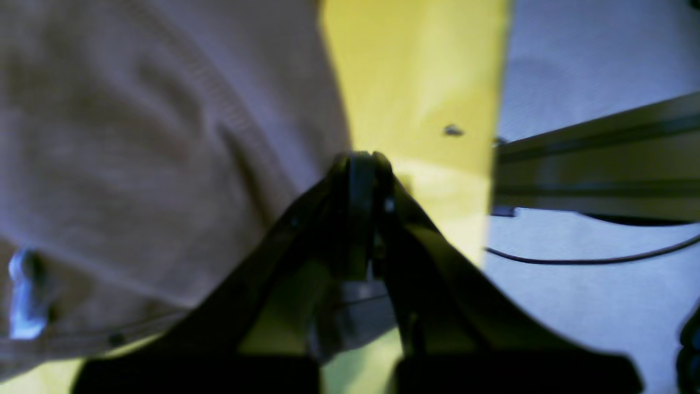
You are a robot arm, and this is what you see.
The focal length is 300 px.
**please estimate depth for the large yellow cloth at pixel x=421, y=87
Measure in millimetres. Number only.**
155

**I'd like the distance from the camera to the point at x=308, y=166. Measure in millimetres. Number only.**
146

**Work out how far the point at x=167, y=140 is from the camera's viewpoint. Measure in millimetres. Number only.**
143

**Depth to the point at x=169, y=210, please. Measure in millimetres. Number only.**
141

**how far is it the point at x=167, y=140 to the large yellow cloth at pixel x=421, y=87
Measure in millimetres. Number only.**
129

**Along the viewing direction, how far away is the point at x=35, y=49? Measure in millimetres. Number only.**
134

